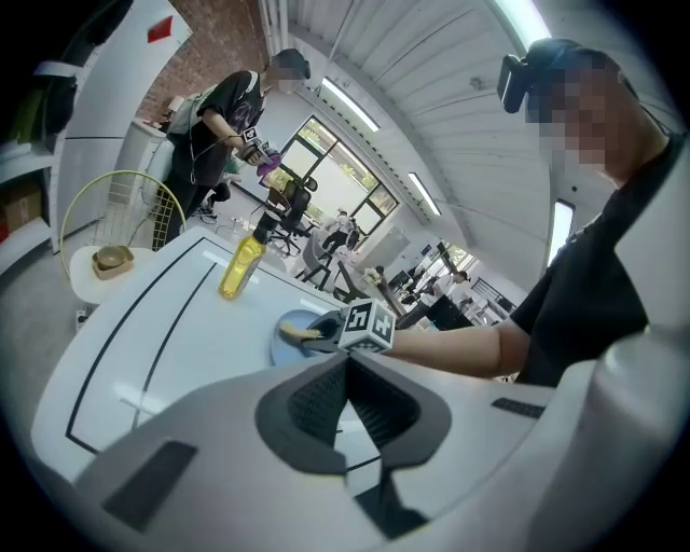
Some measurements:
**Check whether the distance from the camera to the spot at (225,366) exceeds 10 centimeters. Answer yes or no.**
Yes.

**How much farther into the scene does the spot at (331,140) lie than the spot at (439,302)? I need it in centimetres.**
Approximately 109 centimeters.

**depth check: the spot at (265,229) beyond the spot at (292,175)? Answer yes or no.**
No.

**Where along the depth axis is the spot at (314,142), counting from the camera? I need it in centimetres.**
Approximately 335 centimeters.

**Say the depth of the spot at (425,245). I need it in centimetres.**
Approximately 492 centimeters.

